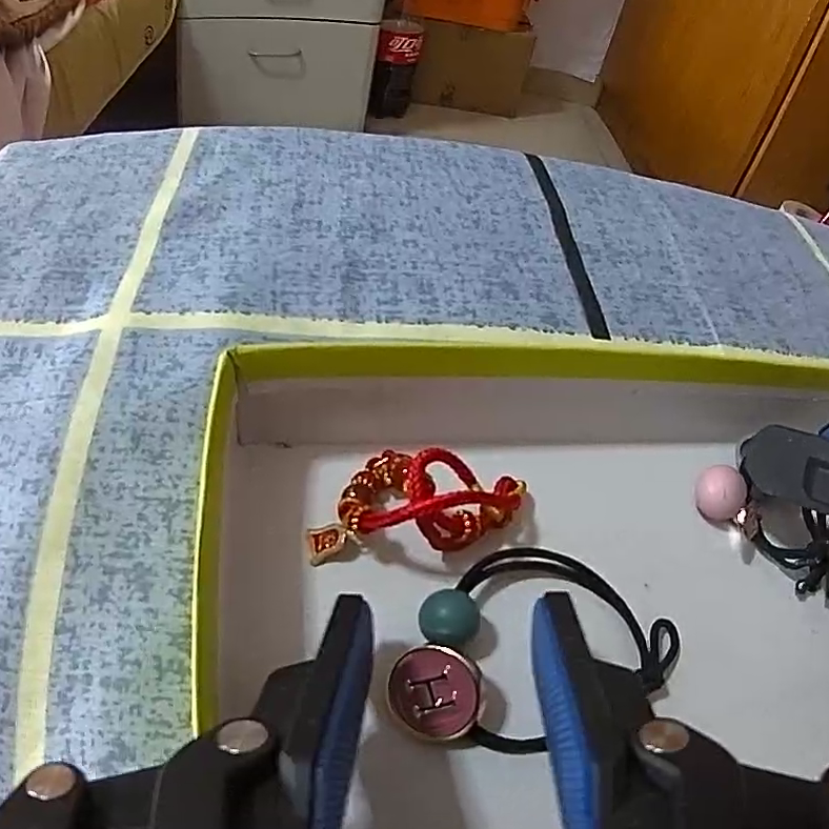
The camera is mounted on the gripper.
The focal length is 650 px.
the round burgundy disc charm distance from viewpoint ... 12.4 cm
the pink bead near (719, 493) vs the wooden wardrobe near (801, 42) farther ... the wooden wardrobe
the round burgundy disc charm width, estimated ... 1.9 cm
